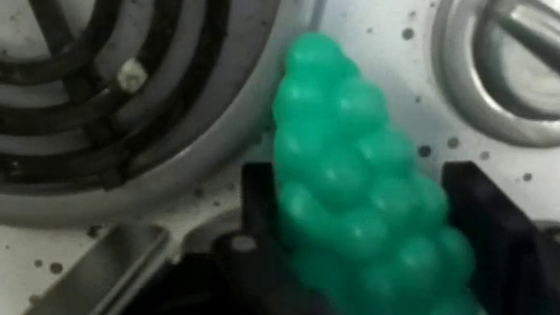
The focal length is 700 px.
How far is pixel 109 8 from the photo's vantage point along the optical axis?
5.87 inches

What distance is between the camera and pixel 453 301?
14.7 cm

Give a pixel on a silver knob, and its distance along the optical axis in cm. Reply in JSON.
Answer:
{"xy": [554, 33], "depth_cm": 15.7}

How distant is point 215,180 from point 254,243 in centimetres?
5.1

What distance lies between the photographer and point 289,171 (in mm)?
147

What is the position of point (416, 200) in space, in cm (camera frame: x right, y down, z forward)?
(2.7, 0.9, 14.5)

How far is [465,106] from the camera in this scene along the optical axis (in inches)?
6.54

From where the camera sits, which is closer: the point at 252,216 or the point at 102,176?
the point at 252,216

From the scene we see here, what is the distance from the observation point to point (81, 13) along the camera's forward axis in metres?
0.155

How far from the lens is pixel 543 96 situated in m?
0.163

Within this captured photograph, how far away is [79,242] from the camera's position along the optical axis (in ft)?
0.589

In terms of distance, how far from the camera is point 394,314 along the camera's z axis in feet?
0.467

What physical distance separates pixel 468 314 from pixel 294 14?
0.073 m

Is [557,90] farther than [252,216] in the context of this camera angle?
Yes

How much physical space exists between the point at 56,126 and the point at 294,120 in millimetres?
53

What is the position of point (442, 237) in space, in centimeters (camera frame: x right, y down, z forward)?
(3.3, 1.6, 14.8)

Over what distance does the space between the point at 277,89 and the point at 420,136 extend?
3.9 centimetres
